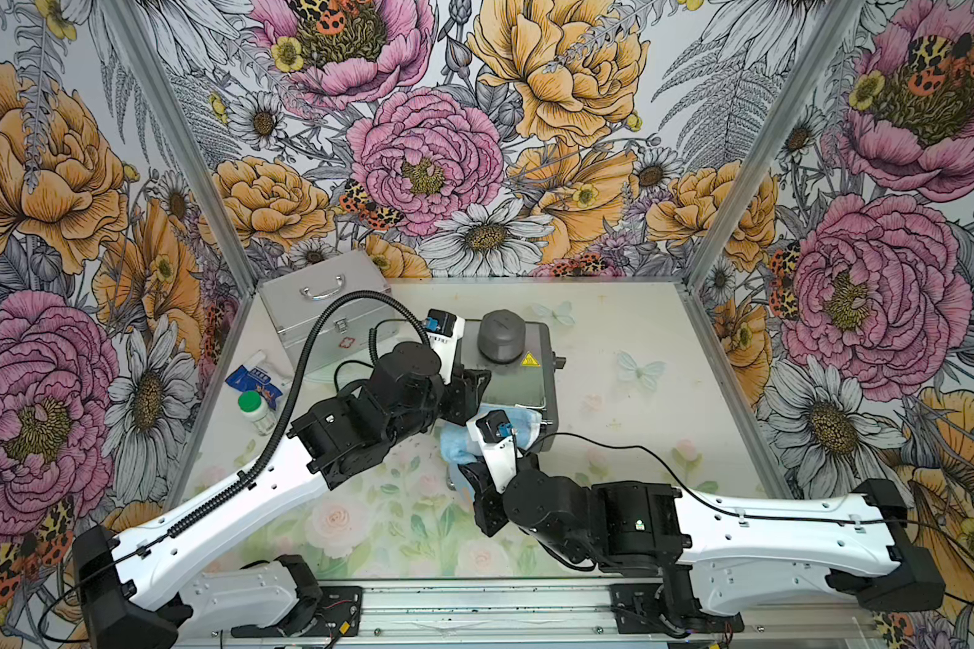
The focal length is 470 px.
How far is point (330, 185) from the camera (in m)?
1.059
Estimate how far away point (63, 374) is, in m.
0.678
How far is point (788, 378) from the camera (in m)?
0.938
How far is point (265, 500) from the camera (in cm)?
44.3
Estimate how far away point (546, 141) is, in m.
0.977
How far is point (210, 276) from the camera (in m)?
1.097
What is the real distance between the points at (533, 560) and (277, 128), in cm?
96.2
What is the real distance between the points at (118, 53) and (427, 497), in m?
0.943
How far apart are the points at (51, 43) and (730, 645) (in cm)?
133.0
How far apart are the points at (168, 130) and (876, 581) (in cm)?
124.2
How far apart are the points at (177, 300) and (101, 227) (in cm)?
23.7
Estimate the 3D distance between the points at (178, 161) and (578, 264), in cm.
96.2
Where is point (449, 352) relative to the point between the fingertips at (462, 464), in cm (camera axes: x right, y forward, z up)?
-1.8, -5.3, 16.1
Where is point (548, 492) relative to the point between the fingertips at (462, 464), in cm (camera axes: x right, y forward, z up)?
8.0, -20.3, 3.5
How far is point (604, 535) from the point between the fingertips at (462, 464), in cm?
22.8
